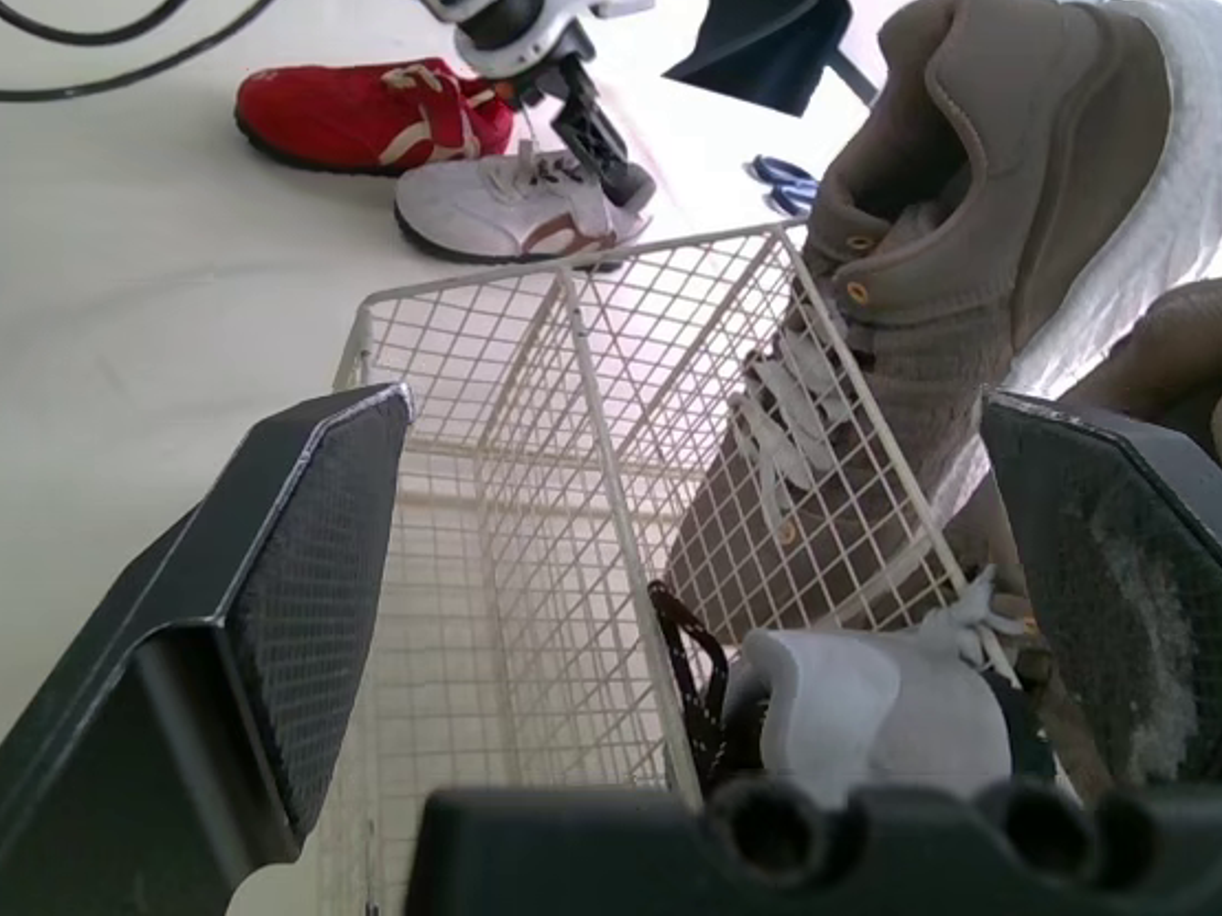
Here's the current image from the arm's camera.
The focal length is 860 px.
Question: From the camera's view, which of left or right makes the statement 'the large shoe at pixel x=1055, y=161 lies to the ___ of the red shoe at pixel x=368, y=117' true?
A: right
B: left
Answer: A

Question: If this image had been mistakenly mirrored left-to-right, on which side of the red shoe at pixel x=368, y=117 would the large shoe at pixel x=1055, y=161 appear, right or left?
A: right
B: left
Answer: B

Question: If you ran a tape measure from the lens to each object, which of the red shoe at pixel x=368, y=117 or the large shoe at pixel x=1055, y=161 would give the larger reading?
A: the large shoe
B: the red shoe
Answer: B

